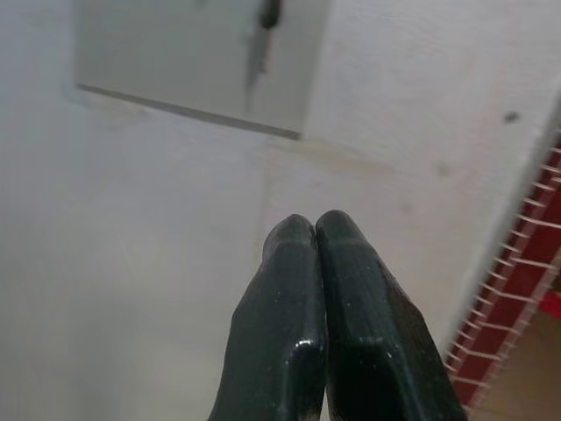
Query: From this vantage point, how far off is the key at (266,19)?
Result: About 38.0 centimetres from the camera.
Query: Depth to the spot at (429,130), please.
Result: 40.9 centimetres, roughly.
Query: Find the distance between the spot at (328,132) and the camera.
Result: The depth is 42.1 centimetres.
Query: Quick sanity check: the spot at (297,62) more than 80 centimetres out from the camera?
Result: no
